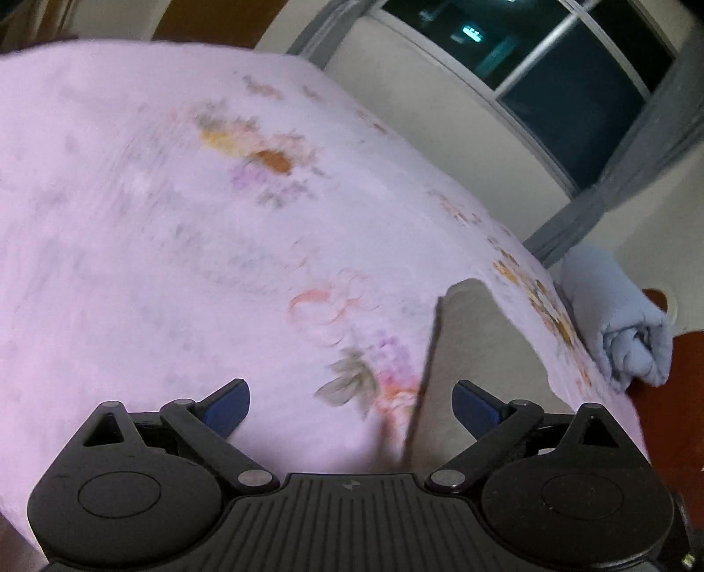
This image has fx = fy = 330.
distance from the rolled light-blue cloth at (616, 326) to the pink floral bedsheet at (154, 220) is roughly 119.4cm
Looking at the rolled light-blue cloth at (616, 326) and the pink floral bedsheet at (154, 220), what sits nearer the lens is the pink floral bedsheet.
The camera's distance to pixel (302, 185) is greater than its distance to pixel (181, 145) by 9.7cm.
Of the two, pixel (123, 298) and pixel (318, 224), the one nearest the camera is pixel (123, 298).
Measured from the camera, pixel (581, 302) is 102.1cm away.
